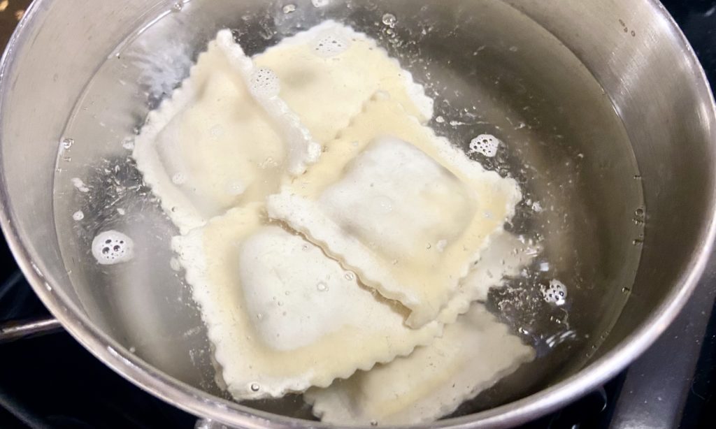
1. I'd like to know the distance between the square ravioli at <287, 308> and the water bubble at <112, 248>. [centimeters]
5.7 cm
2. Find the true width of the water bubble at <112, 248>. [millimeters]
12 mm
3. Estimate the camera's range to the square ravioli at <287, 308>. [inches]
8.1 in
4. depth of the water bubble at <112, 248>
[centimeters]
22.6 cm
